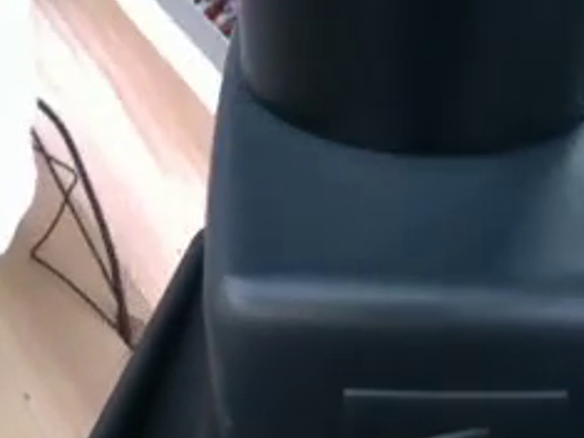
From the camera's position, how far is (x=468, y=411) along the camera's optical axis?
0.198ft

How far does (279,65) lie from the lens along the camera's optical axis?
0.222 ft

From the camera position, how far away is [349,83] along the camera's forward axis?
6.4 centimetres

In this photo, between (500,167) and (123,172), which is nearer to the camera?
(500,167)

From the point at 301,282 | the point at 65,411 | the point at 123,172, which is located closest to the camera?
the point at 301,282

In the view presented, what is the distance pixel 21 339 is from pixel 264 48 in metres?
0.381

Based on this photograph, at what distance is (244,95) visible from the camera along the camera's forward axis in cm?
7.3

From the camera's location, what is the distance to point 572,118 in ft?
0.223

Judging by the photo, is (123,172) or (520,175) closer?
(520,175)

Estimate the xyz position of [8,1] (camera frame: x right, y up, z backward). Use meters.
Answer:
(-0.127, 0.098, -0.379)

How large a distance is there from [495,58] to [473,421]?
1.09 inches

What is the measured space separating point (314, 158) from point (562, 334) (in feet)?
0.078

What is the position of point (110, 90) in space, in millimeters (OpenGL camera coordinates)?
(-130, 92, -601)

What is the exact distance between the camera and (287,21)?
0.065m

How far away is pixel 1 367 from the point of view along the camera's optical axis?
387 millimetres

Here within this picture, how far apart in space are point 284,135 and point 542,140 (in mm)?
22

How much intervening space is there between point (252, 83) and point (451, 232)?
0.023 m

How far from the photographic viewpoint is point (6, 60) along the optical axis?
1.201 ft

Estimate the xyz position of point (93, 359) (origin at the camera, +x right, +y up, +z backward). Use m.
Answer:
(-0.108, -0.078, -0.447)

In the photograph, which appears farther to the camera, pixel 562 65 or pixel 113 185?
pixel 113 185

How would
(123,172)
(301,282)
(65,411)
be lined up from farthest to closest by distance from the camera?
(123,172) → (65,411) → (301,282)

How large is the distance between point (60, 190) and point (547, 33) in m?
0.538

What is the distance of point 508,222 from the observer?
6.1 cm
